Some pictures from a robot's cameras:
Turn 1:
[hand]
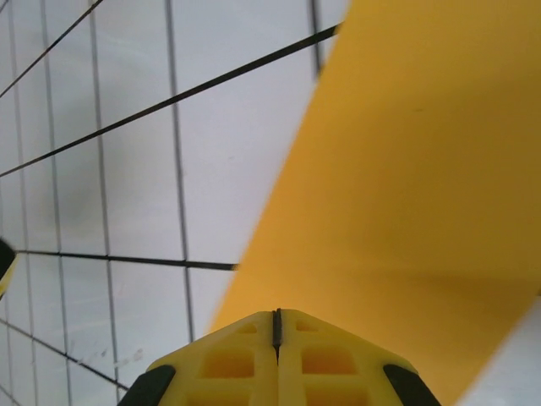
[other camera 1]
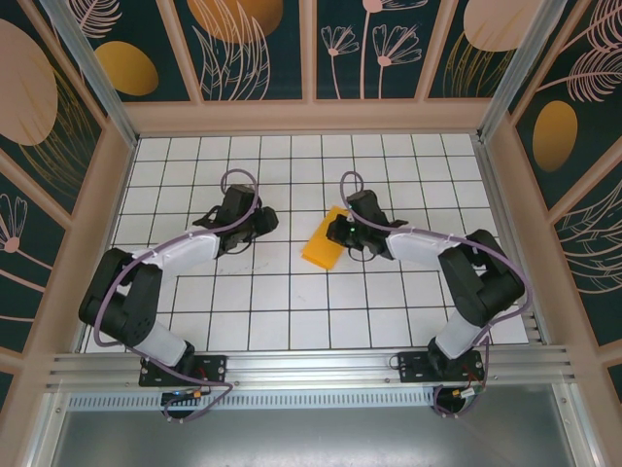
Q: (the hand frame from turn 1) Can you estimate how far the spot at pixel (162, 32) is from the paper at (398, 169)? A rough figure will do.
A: Just about 17 centimetres.
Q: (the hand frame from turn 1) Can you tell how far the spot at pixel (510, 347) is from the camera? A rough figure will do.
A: Approximately 10 centimetres.
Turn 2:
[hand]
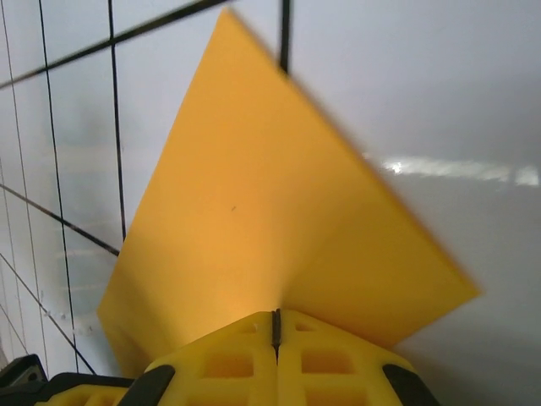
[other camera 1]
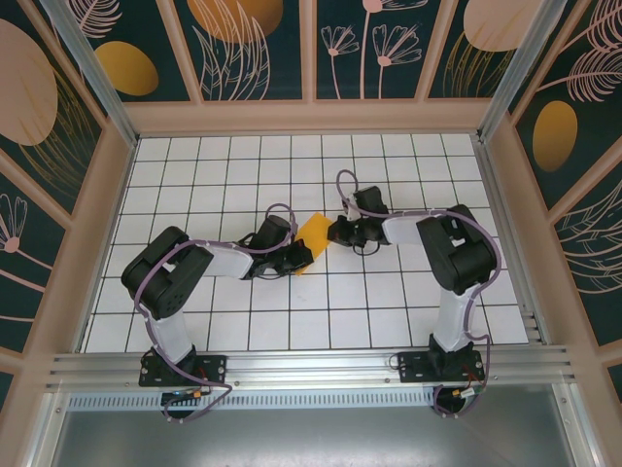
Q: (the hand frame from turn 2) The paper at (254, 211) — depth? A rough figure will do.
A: It's 10 centimetres away.
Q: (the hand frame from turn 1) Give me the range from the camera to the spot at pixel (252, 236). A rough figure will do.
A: Looks like 17 centimetres.
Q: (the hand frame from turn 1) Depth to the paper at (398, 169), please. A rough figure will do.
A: The camera is 12 centimetres from the paper at (398, 169).
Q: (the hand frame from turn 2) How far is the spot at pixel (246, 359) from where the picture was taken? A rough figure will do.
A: It's roughly 7 centimetres from the lens.
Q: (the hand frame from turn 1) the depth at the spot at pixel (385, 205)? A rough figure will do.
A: Roughly 12 centimetres.
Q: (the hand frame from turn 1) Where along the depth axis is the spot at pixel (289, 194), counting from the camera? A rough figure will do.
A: The depth is 15 centimetres.
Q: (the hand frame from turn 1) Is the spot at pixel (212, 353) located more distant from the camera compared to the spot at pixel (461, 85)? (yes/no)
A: no
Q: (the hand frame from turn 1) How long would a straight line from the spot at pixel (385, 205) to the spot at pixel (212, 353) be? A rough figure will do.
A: It's about 8 centimetres.
